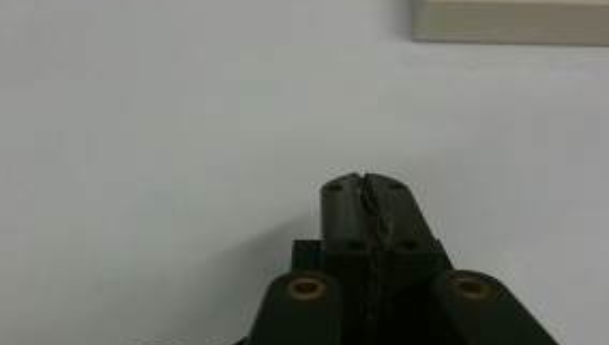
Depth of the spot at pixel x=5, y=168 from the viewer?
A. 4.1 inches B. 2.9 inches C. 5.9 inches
C. 5.9 inches

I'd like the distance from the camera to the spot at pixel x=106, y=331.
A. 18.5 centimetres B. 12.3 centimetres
B. 12.3 centimetres

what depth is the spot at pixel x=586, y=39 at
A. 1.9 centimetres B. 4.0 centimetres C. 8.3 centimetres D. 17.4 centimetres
D. 17.4 centimetres

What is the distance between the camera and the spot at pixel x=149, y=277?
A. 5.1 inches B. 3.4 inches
A. 5.1 inches

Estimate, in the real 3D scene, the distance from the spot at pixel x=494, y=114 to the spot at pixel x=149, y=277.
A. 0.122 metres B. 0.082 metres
A. 0.122 metres

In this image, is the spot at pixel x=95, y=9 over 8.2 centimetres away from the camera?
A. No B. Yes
B. Yes

